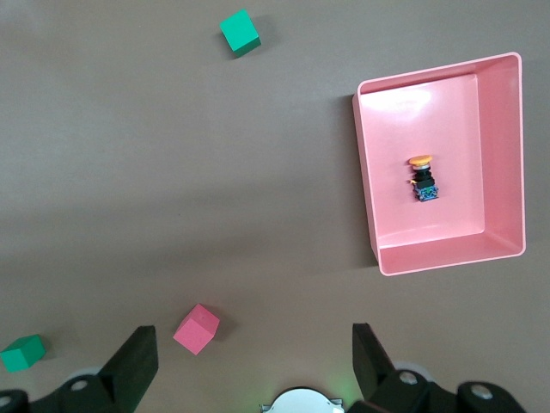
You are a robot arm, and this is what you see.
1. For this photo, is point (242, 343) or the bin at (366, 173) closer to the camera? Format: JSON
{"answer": "bin at (366, 173)"}
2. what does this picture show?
it's a view from above of a grey surface with a pink bin holding a toy figure, a few colored cubes, and black gripper parts at the bottom.
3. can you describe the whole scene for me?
a pink bin with a small toy figure inside sits on a plain grey surface. two green cubes and one pink cube are spread out on the surface around it. black gripper parts and a white rounded piece show along the bottom edge.
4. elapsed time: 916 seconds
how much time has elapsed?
916 seconds
